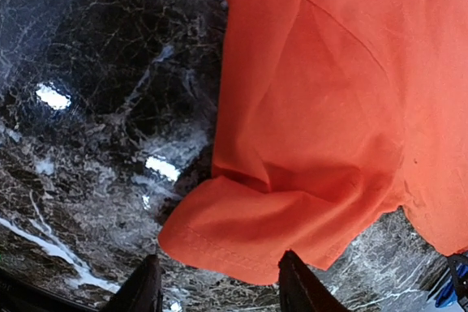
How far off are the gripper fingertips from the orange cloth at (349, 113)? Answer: Around 9.6 cm
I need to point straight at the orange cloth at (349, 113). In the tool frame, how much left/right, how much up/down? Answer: Right: 6.7 cm / up: 3.6 cm
